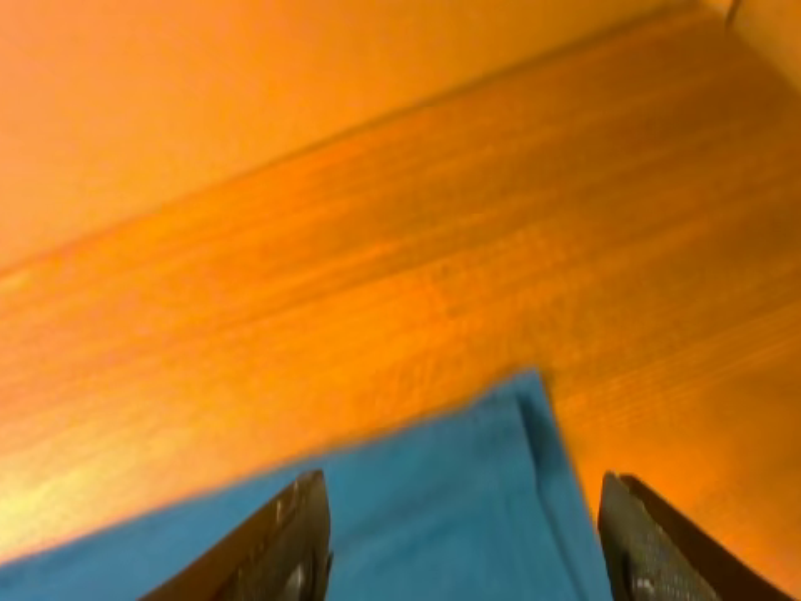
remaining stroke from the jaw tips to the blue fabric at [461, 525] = 14cm
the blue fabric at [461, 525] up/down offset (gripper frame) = down: 16cm
